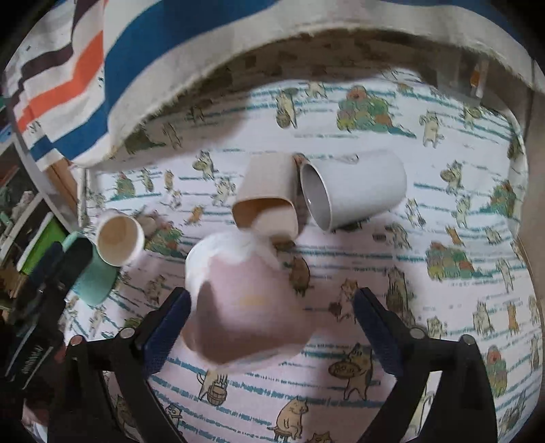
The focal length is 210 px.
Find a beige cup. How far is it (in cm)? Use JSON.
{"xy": [264, 208], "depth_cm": 27.2}
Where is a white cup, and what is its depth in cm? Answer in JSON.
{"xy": [345, 189], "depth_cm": 19.3}
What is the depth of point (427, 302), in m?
0.16
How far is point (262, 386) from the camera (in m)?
0.14
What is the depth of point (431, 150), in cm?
21.2
